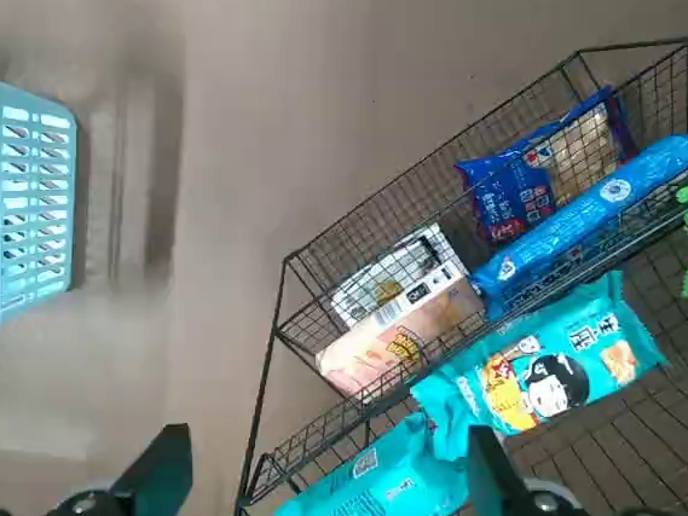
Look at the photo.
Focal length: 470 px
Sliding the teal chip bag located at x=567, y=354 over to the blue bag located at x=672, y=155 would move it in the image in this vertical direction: up.
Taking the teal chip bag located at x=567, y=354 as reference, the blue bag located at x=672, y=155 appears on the right side in the photo.
